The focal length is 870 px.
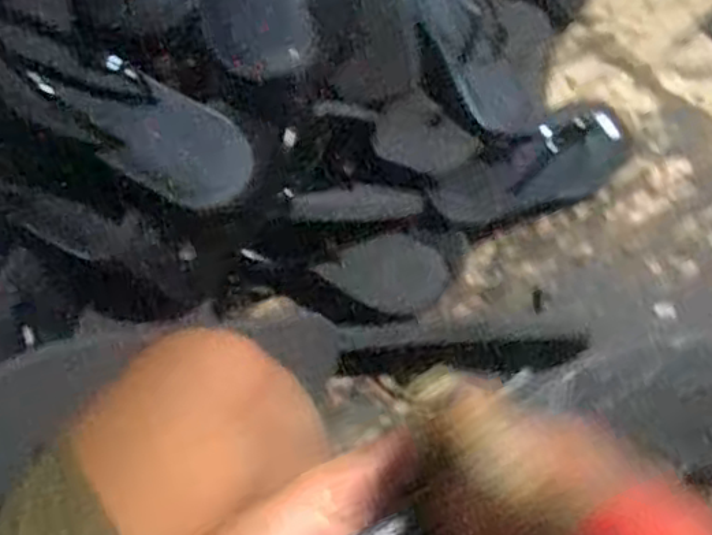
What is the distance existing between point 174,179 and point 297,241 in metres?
0.113

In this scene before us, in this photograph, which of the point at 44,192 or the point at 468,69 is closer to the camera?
the point at 44,192

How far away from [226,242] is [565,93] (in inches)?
15.14

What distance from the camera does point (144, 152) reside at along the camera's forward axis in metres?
0.587

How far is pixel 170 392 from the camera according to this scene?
0.461 m

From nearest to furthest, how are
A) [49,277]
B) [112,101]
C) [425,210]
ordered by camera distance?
[112,101], [49,277], [425,210]

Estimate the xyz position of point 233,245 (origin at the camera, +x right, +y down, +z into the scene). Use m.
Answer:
(-0.090, -0.016, 0.645)

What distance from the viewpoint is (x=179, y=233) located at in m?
0.623

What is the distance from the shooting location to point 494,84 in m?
0.724

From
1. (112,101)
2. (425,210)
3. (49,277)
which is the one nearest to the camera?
(112,101)

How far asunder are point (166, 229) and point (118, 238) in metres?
0.033

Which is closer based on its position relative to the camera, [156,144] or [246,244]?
[156,144]

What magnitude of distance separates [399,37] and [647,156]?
0.265 m

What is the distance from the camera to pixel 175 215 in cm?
61.4

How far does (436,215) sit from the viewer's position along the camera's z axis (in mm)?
697

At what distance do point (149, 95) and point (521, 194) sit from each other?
30.8 centimetres

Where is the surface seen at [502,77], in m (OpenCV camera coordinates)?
(0.124, -0.161, 0.727)

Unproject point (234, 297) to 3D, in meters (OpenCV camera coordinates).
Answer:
(-0.094, 0.023, 0.683)

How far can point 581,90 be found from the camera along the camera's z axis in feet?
2.805

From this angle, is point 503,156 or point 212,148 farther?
point 503,156

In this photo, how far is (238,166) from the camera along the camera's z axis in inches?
23.70

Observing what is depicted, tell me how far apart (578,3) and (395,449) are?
736mm

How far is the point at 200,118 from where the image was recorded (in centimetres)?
57.6
